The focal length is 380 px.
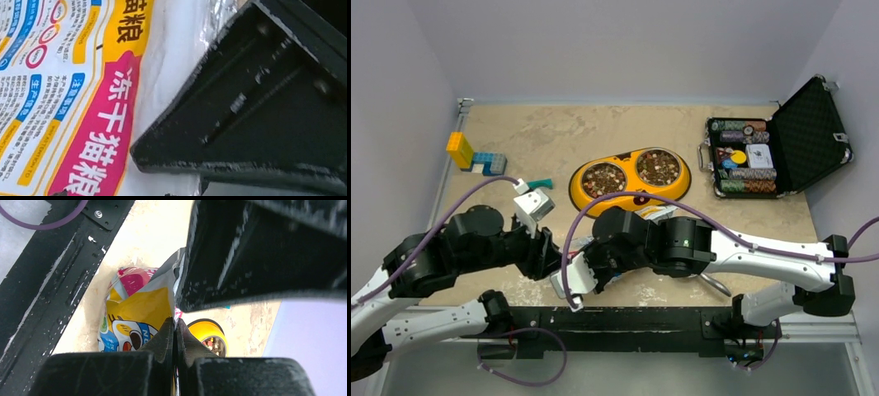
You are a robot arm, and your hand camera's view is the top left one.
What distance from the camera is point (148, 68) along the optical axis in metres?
0.180

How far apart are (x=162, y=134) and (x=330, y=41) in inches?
2.72

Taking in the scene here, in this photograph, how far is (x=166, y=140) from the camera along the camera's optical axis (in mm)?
150

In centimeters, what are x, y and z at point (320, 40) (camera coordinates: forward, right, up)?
(11.8, 4.3, 1.7)

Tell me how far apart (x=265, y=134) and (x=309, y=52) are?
0.096 feet

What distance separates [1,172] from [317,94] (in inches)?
6.54

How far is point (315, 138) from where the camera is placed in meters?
0.118

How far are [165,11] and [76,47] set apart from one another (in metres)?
0.063

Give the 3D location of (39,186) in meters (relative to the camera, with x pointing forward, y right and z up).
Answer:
(0.184, -0.069, -0.045)

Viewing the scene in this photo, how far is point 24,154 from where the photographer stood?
19.9 centimetres

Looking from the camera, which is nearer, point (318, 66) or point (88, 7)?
point (318, 66)

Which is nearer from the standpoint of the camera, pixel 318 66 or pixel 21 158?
pixel 318 66

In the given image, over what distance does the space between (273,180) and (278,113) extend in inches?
0.88

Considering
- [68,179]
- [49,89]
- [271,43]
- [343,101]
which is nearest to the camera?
[343,101]

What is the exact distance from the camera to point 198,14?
6.72 inches

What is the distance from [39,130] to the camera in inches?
7.94

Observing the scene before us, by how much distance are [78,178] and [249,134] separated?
8.9 cm

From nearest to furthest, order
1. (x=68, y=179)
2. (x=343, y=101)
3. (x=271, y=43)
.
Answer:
1. (x=343, y=101)
2. (x=271, y=43)
3. (x=68, y=179)

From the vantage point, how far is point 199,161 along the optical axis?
0.455ft

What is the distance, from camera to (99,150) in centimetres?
17.9

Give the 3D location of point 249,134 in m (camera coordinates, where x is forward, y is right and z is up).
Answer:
(0.132, 0.026, -0.013)

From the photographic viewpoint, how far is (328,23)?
11.9cm

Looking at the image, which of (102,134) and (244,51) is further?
(102,134)
